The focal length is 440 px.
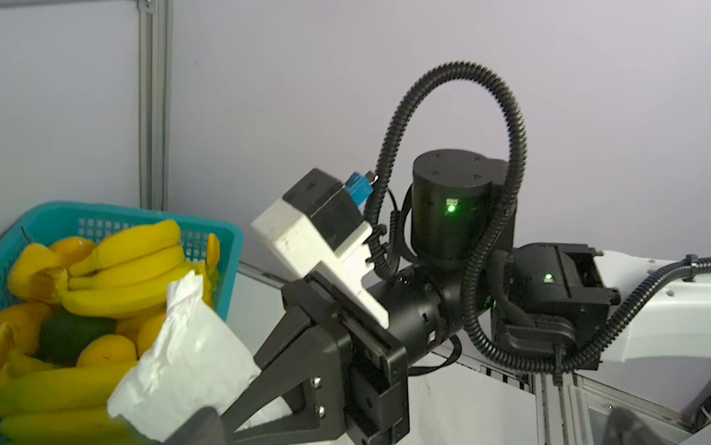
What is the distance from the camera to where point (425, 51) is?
57.1 cm

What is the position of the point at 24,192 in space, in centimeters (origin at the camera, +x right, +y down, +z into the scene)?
(-41.0, -3.9, 61.8)

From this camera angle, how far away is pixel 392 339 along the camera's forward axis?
24.8 centimetres

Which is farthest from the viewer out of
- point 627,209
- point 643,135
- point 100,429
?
point 627,209

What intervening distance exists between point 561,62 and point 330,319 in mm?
450

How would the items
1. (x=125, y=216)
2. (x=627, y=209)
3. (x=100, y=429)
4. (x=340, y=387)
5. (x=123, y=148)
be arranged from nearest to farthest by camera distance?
1. (x=340, y=387)
2. (x=100, y=429)
3. (x=627, y=209)
4. (x=125, y=216)
5. (x=123, y=148)

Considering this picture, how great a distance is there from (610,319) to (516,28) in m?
0.388

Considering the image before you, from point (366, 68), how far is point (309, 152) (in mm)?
164

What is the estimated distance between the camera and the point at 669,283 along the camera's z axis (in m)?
0.266

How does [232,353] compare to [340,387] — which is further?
[340,387]

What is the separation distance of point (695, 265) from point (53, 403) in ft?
1.890

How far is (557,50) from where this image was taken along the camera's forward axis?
515mm

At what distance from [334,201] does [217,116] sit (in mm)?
565

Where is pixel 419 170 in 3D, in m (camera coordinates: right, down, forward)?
(0.042, -0.032, 0.277)

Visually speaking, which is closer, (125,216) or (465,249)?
(465,249)

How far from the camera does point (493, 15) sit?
521 mm

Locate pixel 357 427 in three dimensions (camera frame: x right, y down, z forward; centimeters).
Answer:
(0.3, 10.9, 26.5)

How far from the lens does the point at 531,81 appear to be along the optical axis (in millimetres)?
542

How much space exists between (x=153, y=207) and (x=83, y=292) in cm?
33.4

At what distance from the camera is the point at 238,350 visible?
224mm

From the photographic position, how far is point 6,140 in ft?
1.855

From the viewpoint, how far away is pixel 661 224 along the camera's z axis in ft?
1.881

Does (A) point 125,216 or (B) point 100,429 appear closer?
(B) point 100,429
